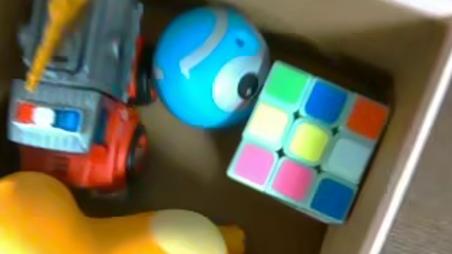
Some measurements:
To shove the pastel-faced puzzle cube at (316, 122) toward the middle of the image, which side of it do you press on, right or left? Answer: right
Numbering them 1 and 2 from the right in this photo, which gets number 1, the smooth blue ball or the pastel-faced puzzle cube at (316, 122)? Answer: the pastel-faced puzzle cube
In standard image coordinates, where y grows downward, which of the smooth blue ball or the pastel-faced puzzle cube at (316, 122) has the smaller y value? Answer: the smooth blue ball
